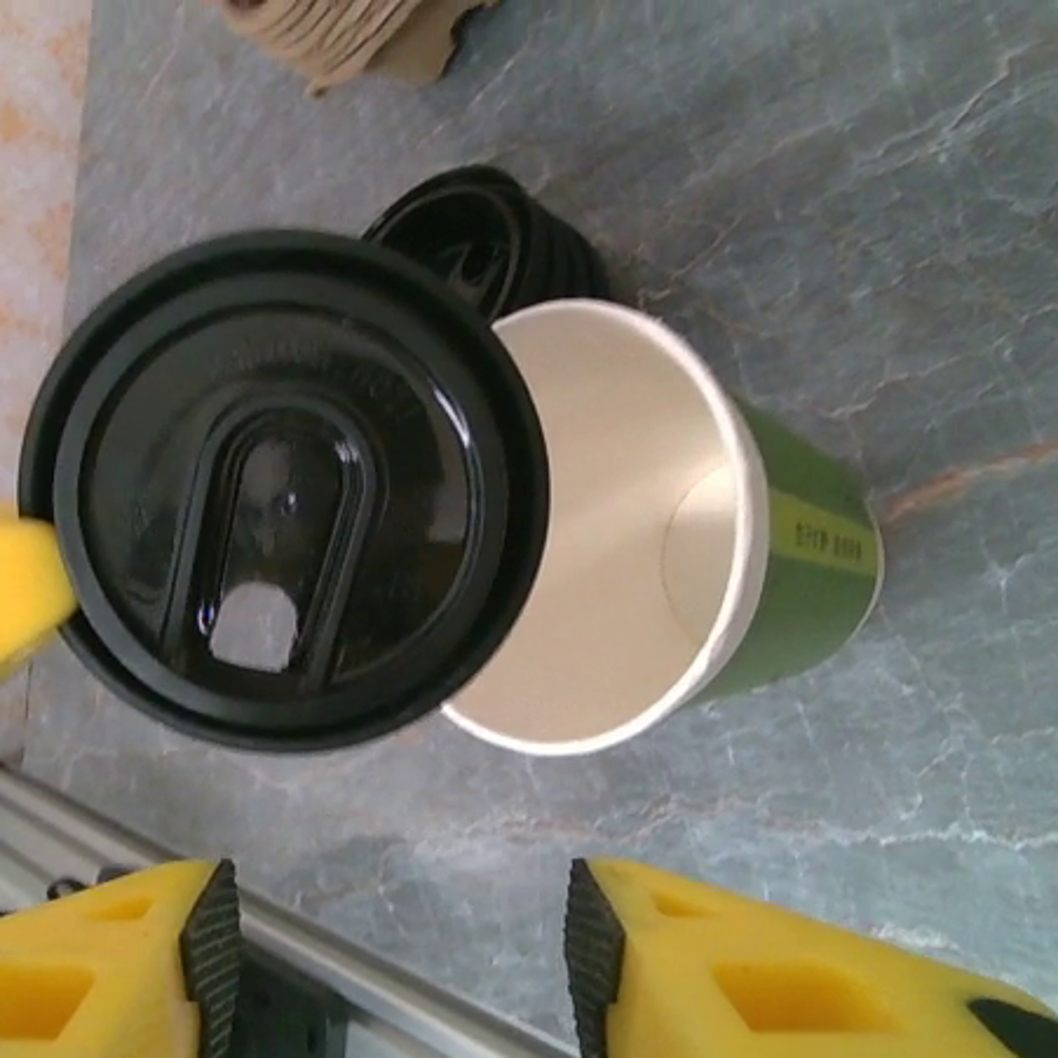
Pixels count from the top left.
the round black lid at pixel x=282, y=439 span across (millimetres) = 79
the cup at pixel x=714, y=552 depth estimate (millimetres) = 266
